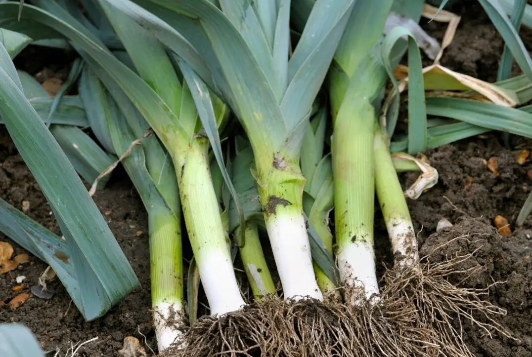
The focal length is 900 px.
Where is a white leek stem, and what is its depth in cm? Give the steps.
Position in the image: (207, 231)
Edge pixels: (191, 141), (224, 312)
Apparent size = √((224 - 191)² + (312 - 141)²) = 174 px
Real size ≈ 15.5 cm
Depth = focal length × real size / apparent size = 900 × 15.5 / 174 = 80.2 cm
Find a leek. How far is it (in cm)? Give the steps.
Position in the image: (153, 198)
Edge pixels: (97, 66), (178, 342)
Apparent size = √((178 - 97)² + (342 - 66)²) = 288 px
Real size ≈ 27.5 cm
Depth = focal length × real size / apparent size = 900 × 27.5 / 288 = 85.9 cm
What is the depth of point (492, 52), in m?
0.985
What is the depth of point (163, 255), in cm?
82.7
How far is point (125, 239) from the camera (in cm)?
87.7
